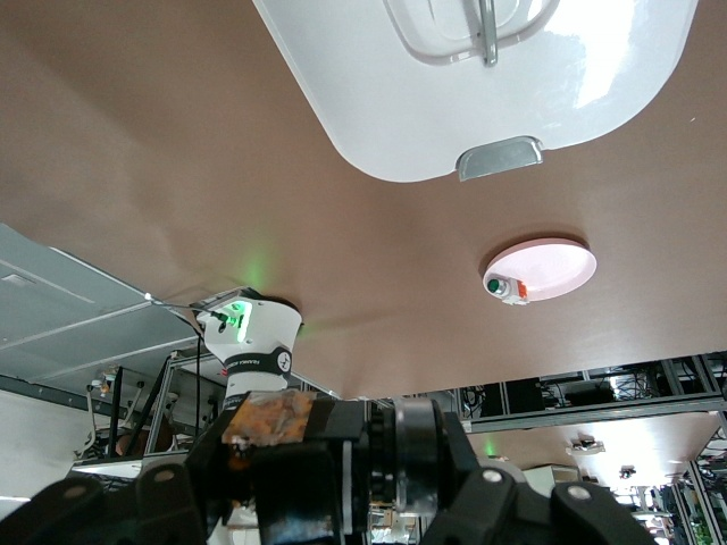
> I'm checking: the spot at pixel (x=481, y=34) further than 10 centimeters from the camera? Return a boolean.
true
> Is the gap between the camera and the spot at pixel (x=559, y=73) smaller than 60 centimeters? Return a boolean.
true
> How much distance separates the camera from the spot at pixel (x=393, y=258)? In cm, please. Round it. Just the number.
73
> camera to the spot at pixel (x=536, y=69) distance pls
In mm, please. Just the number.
276
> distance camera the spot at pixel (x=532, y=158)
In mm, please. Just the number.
340
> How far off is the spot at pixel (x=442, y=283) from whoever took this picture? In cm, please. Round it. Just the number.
79
